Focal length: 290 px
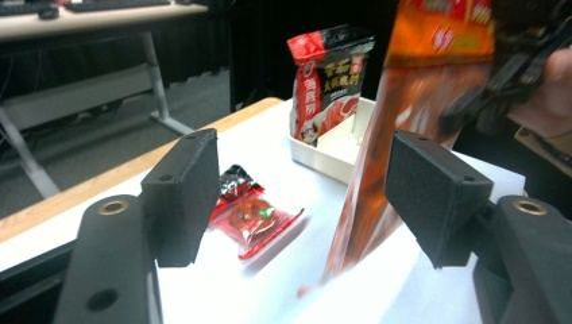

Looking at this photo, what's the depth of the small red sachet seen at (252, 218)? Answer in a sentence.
The depth of the small red sachet seen at (252, 218) is 38.2 cm.
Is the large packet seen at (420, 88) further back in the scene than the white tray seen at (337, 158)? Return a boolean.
false
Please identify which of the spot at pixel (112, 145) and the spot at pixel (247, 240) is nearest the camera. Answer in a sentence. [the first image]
The spot at pixel (112, 145) and the spot at pixel (247, 240) differ in depth, and the closer of them is the spot at pixel (247, 240).
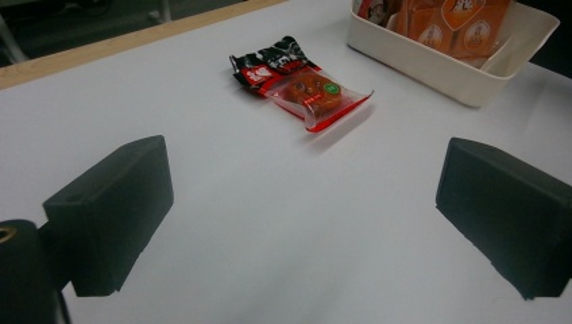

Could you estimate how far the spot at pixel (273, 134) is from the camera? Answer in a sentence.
The spot at pixel (273, 134) sits 29.9 cm from the camera.
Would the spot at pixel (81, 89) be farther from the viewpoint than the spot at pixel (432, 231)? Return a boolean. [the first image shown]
true
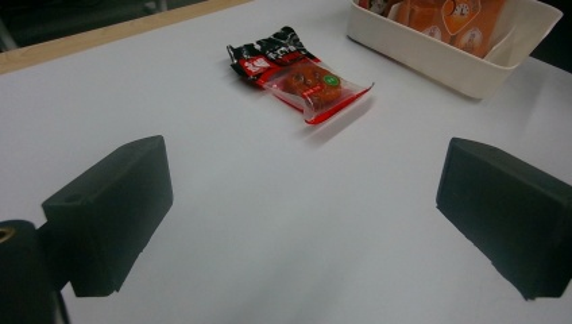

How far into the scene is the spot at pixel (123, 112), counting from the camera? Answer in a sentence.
In camera coordinates, the spot at pixel (123, 112) has a depth of 27.5 cm.
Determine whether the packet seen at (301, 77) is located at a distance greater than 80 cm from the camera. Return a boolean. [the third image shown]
false
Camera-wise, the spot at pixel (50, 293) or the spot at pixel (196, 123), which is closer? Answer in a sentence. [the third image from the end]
From the camera's viewpoint, the closer of the spot at pixel (50, 293) and the spot at pixel (196, 123) is the spot at pixel (50, 293).
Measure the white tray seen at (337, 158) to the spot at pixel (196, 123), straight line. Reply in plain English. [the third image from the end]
Straight-line distance, the white tray seen at (337, 158) to the spot at pixel (196, 123): 168.9 cm.
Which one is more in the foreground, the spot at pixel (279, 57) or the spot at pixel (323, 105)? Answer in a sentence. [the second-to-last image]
Of the spot at pixel (279, 57) and the spot at pixel (323, 105), the lower depth value goes to the spot at pixel (323, 105).
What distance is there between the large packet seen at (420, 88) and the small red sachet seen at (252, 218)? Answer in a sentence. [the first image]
As the crow flies, the large packet seen at (420, 88) to the small red sachet seen at (252, 218) is 27.0 cm.
